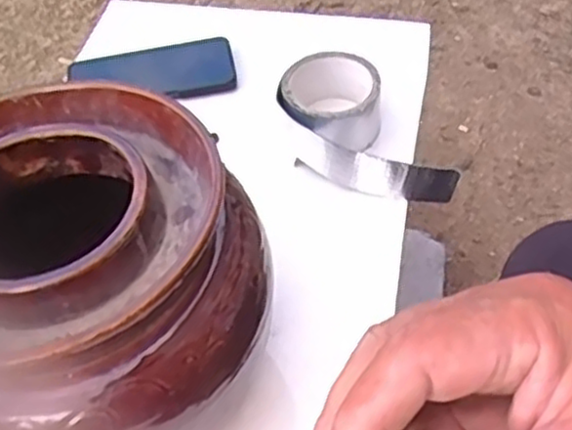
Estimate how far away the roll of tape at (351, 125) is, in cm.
64.3
